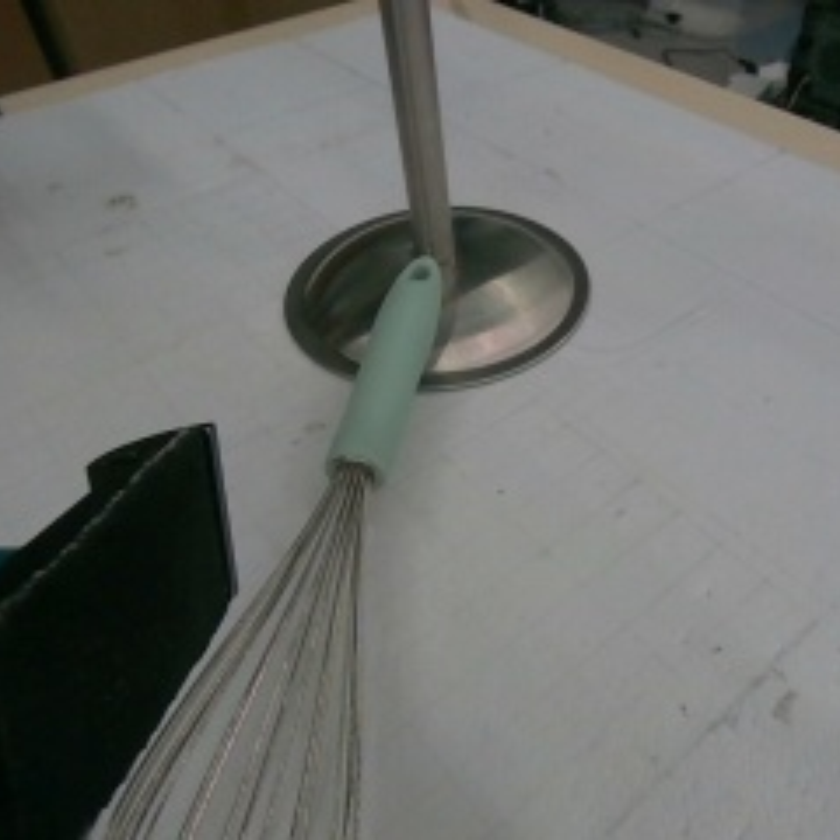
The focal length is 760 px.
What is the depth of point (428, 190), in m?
0.330
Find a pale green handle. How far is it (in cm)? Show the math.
Position in the image: (400, 341)
Opposite edges: (365, 359), (418, 377)
Size in pixels = √((418 − 365)² + (377 − 359)²) = 56 px
True size ≈ 2.1 cm
Distance from the camera = focal length × true size / size in pixels = 760 × 2.1 / 56 = 28.5 cm
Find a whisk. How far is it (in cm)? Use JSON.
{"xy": [264, 715], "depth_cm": 22.1}
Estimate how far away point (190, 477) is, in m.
0.084
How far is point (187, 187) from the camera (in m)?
0.453
